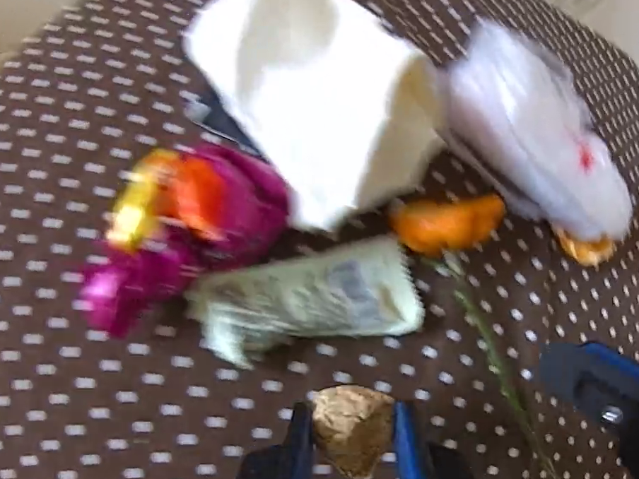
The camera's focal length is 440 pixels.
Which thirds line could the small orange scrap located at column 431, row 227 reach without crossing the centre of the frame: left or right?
Right.

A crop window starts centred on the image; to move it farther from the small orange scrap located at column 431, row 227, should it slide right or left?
Left.

